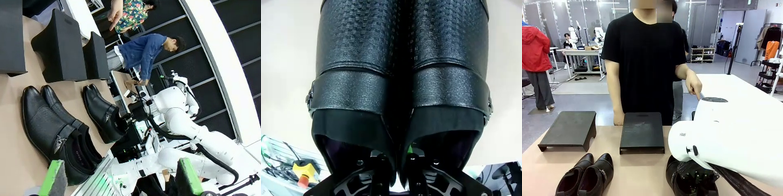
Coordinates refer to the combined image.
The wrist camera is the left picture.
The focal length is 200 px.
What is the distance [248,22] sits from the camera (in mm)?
4233

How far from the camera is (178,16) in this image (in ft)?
15.563

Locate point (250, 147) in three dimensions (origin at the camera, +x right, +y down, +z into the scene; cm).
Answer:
(280.8, 112.4, 407.1)

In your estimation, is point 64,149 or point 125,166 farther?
point 125,166

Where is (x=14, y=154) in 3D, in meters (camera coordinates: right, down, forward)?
(-0.239, 0.115, 0.360)

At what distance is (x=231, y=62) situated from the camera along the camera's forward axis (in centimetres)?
438.4

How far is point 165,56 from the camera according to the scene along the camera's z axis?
4936mm

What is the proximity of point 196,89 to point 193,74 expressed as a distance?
1.216 ft

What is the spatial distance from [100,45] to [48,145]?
75.3 cm

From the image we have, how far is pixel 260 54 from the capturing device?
425.2cm

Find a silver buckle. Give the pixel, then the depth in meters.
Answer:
(58, 141), 0.429 meters

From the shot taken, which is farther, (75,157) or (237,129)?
(237,129)

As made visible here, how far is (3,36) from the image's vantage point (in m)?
0.353

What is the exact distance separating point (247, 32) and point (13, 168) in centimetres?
531.5

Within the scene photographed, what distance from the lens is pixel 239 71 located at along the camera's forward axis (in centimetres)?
435.4

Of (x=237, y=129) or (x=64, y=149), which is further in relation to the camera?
(x=237, y=129)

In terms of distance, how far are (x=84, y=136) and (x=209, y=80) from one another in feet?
15.669

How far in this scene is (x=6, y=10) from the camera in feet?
1.172
